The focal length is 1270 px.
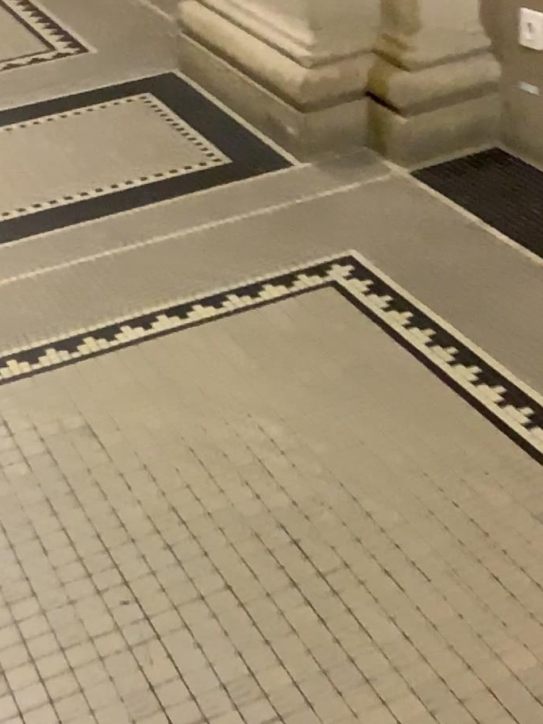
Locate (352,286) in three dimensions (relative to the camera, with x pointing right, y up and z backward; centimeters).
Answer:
(16, 15, -262)

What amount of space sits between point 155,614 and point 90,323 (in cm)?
90

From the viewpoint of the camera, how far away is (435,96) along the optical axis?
121 inches

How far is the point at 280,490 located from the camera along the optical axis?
2.06 meters

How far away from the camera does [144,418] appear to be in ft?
7.45

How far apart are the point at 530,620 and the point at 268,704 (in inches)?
15.4

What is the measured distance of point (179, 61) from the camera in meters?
3.90

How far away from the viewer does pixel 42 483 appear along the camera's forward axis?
2.12m

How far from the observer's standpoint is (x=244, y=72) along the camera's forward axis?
3452 mm

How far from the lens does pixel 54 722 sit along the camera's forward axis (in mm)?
1659

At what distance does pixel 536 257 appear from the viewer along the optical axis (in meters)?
2.68

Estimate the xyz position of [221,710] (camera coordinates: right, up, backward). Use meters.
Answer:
(-0.07, -0.46, -1.66)

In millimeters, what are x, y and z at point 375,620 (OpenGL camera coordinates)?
(148, -367, -1789)

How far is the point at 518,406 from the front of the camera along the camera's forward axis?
2209 mm
